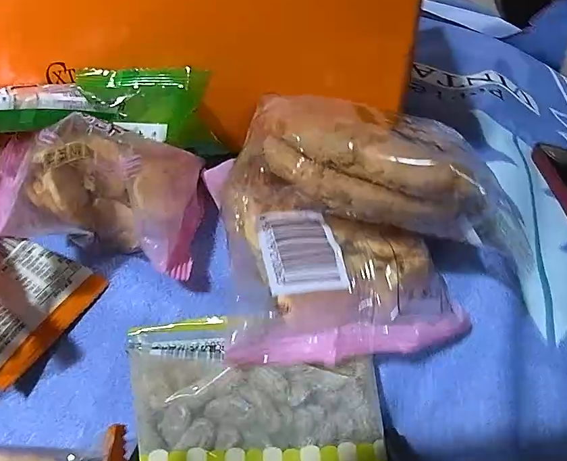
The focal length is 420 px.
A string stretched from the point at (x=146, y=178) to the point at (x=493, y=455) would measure sixteen centimetres.
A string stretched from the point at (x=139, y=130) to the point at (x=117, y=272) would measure six centimetres.
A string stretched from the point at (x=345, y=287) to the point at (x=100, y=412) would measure nine centimetres.
